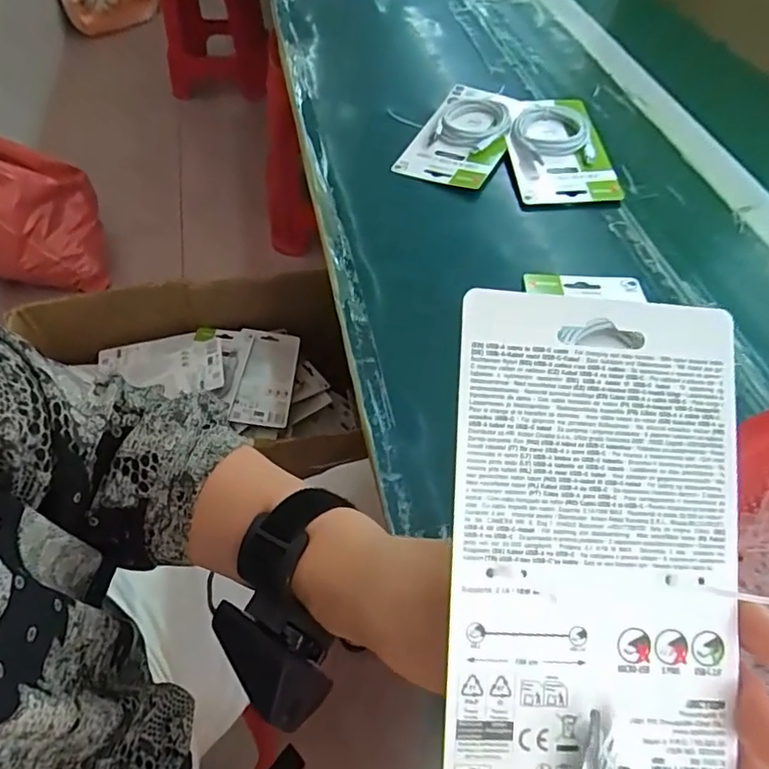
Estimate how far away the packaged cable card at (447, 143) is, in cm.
62.5
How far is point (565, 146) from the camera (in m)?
0.58
